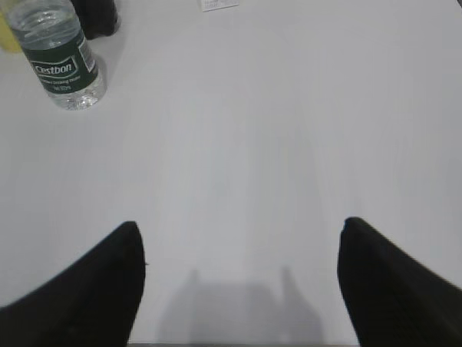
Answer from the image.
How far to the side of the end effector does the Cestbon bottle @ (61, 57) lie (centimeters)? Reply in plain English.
The left-right offset of the Cestbon bottle @ (61, 57) with respect to the end effector is 15.5 cm to the left.
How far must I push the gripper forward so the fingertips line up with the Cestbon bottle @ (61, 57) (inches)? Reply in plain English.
Depth-wise, along the approach, the Cestbon bottle @ (61, 57) lies in front of the fingers by 9.8 in.
